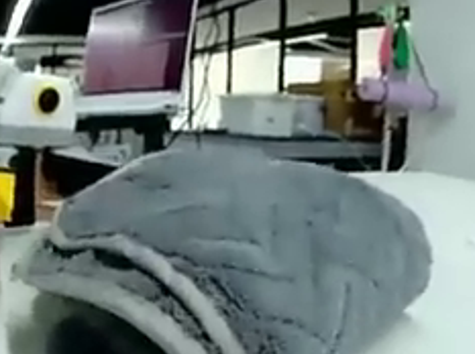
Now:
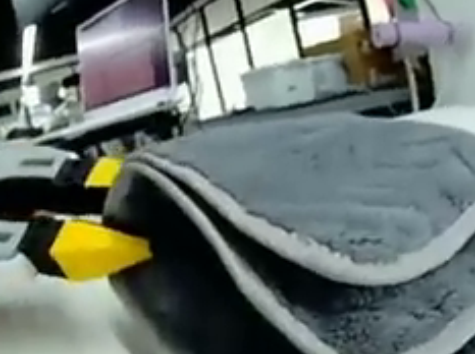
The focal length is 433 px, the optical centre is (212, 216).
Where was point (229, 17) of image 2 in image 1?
[218, 36]
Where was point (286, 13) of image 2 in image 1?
[276, 45]
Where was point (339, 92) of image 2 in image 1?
[313, 134]
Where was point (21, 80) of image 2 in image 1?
[2, 49]
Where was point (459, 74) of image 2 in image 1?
[433, 141]
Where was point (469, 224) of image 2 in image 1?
moved
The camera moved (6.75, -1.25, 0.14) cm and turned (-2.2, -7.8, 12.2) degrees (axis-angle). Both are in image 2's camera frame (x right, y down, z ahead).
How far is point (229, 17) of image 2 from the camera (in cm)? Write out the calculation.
Same point in image 1: (218, 36)
Lens distortion: too large to triangulate
Depth ~ 533.2 cm
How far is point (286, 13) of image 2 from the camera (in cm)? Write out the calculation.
Same point in image 1: (276, 45)
Lens distortion: too large to triangulate
Depth ~ 446.4 cm
